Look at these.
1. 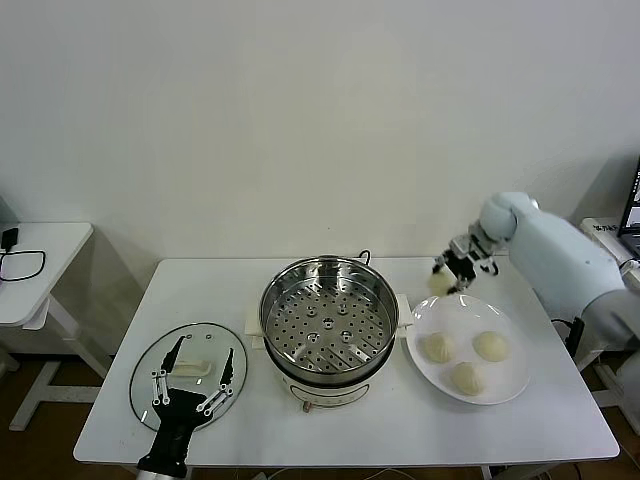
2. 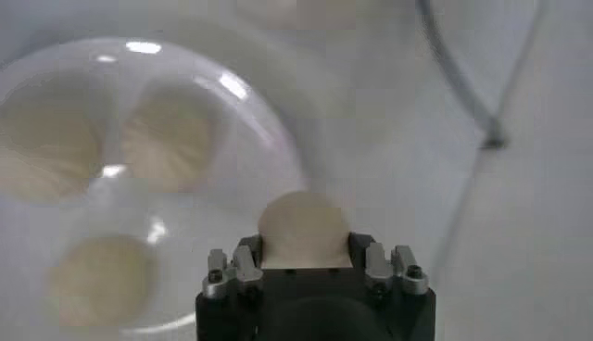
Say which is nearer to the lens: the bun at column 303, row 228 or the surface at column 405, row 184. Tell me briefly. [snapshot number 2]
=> The bun at column 303, row 228 is nearer the lens.
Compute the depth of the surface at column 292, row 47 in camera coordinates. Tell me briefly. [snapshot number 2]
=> 326 mm.
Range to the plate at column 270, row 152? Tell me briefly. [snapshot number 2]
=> That's 312 mm.
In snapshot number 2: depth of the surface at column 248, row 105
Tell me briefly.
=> Looks like 298 mm.
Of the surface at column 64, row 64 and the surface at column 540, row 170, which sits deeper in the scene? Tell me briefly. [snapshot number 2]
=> I'd go with the surface at column 540, row 170.
